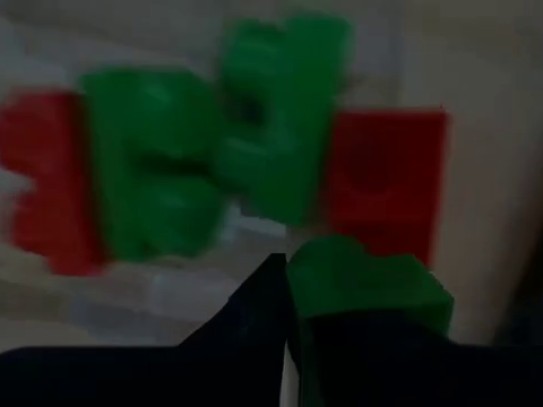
[request] Give me the depth of the surface at (434, 51). Give it in inches.
[reply] 5.6 inches
[request] What depth does the camera see the surface at (8, 27) at (inches)?
[reply] 5.7 inches
[request] How far is the surface at (356, 97) located from the surface at (513, 115) (inches)?
[reply] 2.4 inches
[request] Answer this for the image: the surface at (356, 97) closer to the camera than the surface at (234, 35)? Write 1 for yes and 0 for no.
[reply] 0
